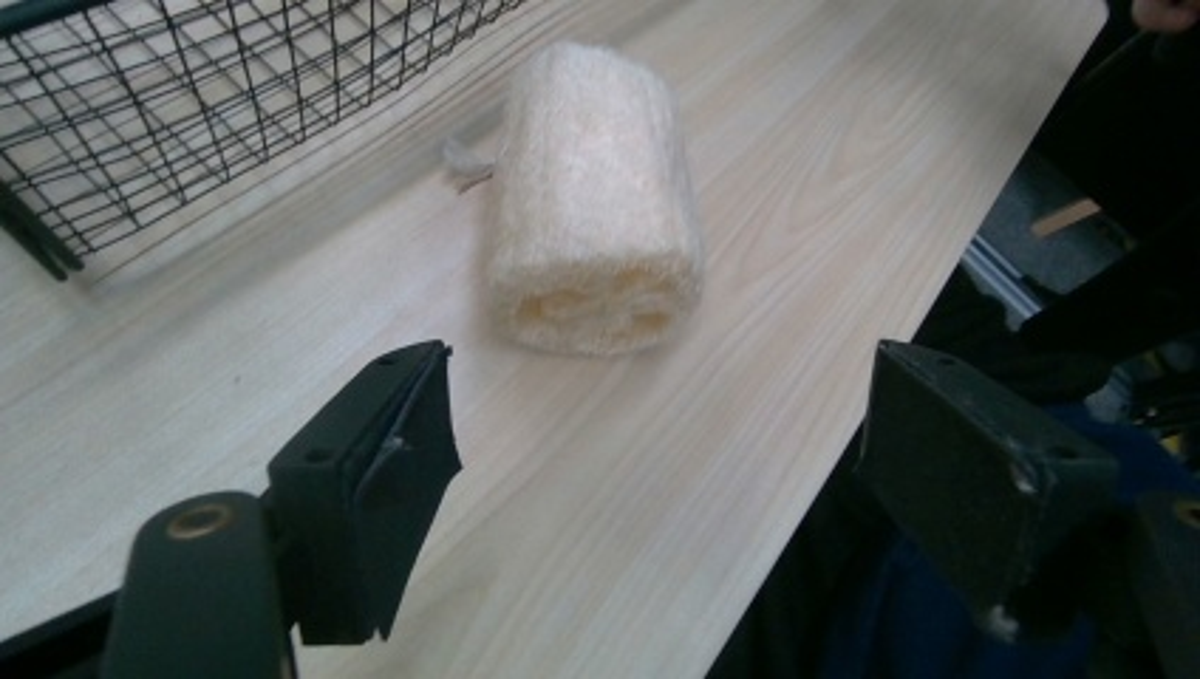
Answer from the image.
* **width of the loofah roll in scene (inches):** 2.2
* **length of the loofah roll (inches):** 3.6
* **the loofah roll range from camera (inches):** 5.9
